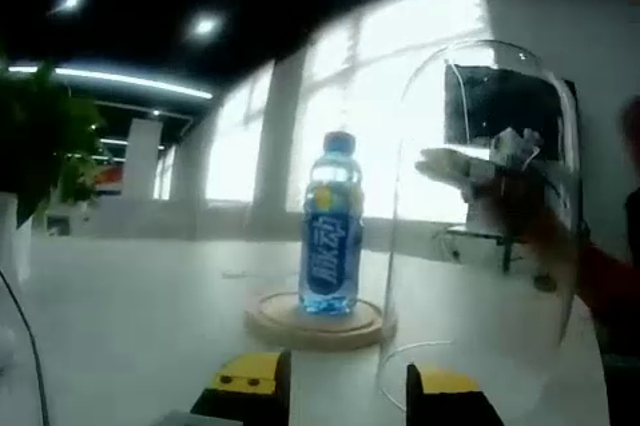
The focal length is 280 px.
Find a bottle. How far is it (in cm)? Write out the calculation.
Location: (333, 202)
Opposite edges: (304, 221), (362, 225)
Size in the image = √((362 − 304)² + (225 − 221)²) = 58 px
Real size ≈ 6.6 cm
Depth = focal length × real size ÷ size in the image = 280 × 6.6 ÷ 58 = 31.9 cm
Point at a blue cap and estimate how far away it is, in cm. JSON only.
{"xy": [337, 142], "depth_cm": 31.4}
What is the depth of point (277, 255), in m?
0.88
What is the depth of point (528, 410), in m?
0.14
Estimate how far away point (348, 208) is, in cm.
30.4
